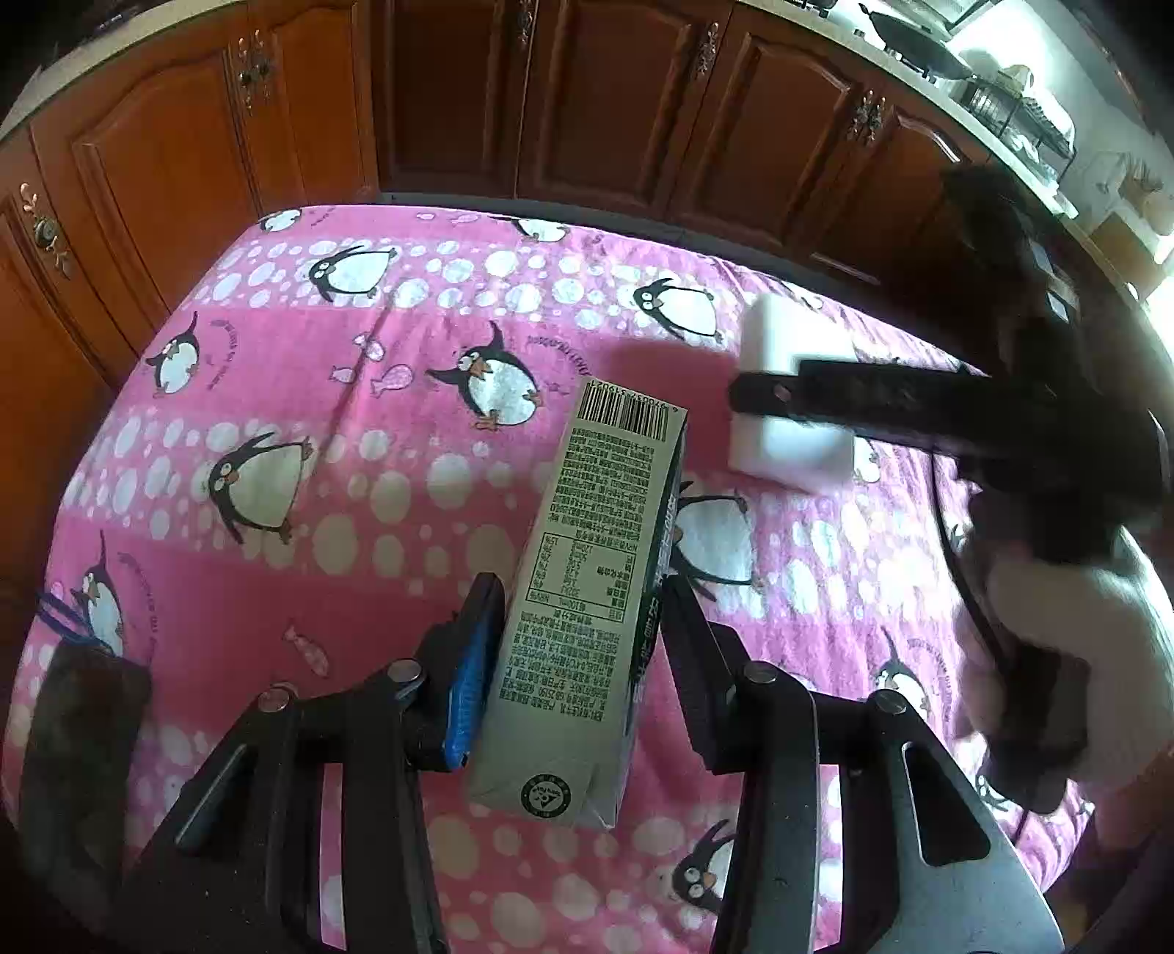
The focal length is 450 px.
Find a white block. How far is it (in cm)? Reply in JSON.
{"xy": [792, 455], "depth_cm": 18.0}
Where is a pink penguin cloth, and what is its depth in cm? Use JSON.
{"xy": [294, 441], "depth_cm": 17.0}
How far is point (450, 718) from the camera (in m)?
0.069
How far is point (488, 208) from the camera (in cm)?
106.6
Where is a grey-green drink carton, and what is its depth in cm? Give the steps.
Pixel: (588, 588)
Edges: (514, 589), (658, 620)
Apparent size = sqrt((658 - 514)**2 + (620 - 589)**2) = 147 px
Actual size ~ 3.5 cm
Distance from the camera = focal length * actual size / apparent size = 450 * 3.5 / 147 = 10.7 cm
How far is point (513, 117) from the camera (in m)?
0.818
